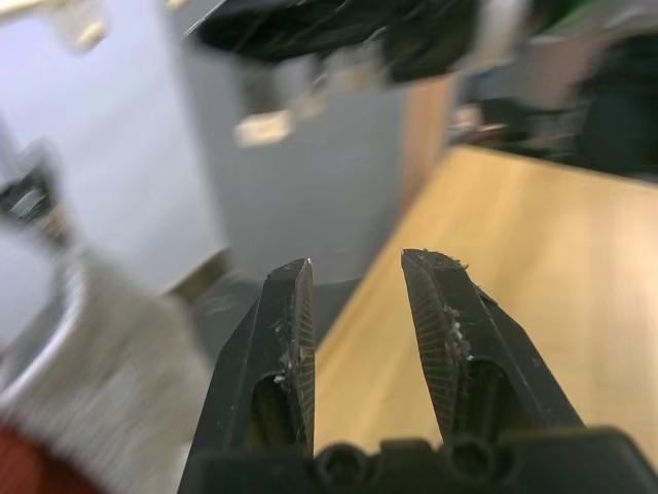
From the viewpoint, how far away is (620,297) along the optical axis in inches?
14.39

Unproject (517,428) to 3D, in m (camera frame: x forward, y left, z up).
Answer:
(0.060, -0.027, -0.028)

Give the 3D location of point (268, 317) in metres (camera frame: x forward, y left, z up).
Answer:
(0.073, 0.012, -0.014)

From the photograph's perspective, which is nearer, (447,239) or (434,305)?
(434,305)

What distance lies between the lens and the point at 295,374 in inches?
2.51

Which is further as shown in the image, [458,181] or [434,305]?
[458,181]

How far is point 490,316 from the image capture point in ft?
0.231

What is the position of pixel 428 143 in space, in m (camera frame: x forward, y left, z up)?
(0.496, -0.115, 0.121)

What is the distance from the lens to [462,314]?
0.071 meters

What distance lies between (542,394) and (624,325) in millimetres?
361

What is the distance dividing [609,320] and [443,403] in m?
0.353

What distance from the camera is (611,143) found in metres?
0.862

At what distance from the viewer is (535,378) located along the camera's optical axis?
0.200 feet

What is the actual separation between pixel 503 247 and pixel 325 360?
22.4 cm

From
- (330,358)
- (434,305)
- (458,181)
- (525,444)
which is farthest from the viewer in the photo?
(458,181)

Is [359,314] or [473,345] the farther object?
[359,314]

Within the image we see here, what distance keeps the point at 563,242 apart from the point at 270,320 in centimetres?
43.2

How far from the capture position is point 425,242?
423 mm

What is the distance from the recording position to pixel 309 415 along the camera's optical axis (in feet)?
0.236

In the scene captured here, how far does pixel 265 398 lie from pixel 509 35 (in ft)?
0.541

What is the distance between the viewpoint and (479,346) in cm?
6.5

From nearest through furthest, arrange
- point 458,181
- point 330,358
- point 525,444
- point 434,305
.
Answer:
point 525,444
point 434,305
point 330,358
point 458,181
